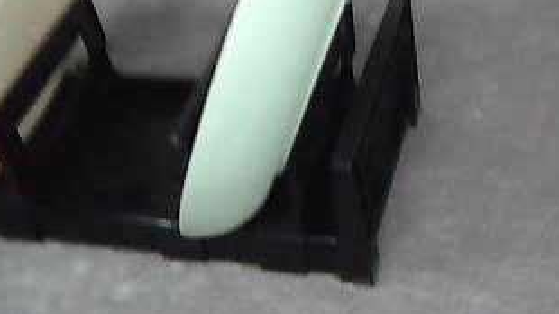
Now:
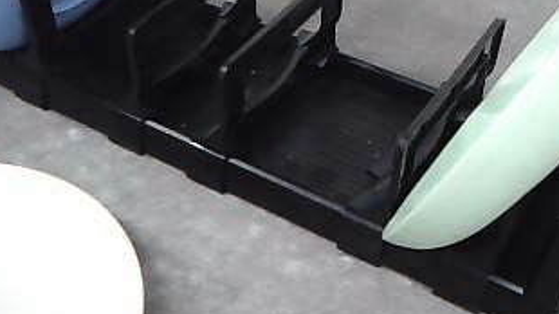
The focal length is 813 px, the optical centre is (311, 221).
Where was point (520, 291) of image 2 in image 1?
[333, 241]
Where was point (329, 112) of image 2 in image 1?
[126, 133]
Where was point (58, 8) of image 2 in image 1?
out of view
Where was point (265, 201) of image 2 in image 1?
[85, 235]
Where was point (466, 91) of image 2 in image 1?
hidden
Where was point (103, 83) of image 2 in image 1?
out of view
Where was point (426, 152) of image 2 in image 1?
hidden
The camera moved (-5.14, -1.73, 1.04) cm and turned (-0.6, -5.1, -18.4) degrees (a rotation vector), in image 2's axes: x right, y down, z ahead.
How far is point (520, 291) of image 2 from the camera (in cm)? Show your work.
In image 1: (333, 241)
Lens distortion: small
With the camera's turn undone = (333, 241) rotated by (0.6, 5.1, 18.4) degrees = (398, 250)
Parallax in x = 398 − 520 = -122 px
Pixels from centre = 398 − 311 = 87 px
Depth = (focal length × move right − pixels from centre × move ahead) ÷ parallax = (813 × (-5.14) − 87 × 1.04) ÷ (-122) = (-4178.82 − 90.48) ÷ (-122) = -4269.3 ÷ (-122) = 35.0 cm
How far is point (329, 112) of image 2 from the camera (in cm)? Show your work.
In image 1: (126, 133)
Lens distortion: small
With the camera's turn undone = (126, 133) rotated by (0.6, 5.1, 18.4) degrees = (237, 84)
Parallax in x = 237 − 329 = -92 px
Pixels from centre = 237 − 311 = -74 px
Depth = (focal length × move right − pixels from centre × move ahead) ÷ parallax = (813 × (-5.14) − (-74) × 1.04) ÷ (-92) = (-4178.82 − (-76.96)) ÷ (-92) = -4101.86 ÷ (-92) = 44.6 cm
